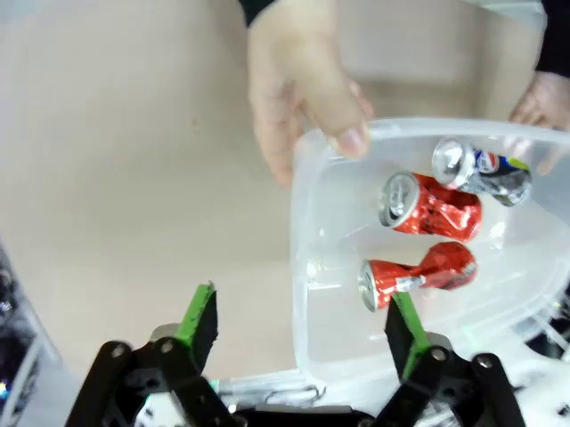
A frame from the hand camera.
- How far away does the surface at (51, 208) sit from the point where this was shot, in cm?
- 34.2 cm
- Taking depth into account, what's the distance between the cans seen at (433, 206) and the surface at (165, 374), in cm?
- 24.1 cm
- Is the gap between the camera and the surface at (165, 374) smaller than 20 cm? Return a boolean.
- true
- Is the surface at (16, 241) farther from the camera than the surface at (127, 28), or is it the other way around?
- the surface at (16, 241)
- What's the z-distance of the surface at (289, 197) from the camera, in cm?
- 39.4 cm
- Measure how far the surface at (16, 241) and the surface at (127, 28) are from each other. Use cm.
- 32.9 cm
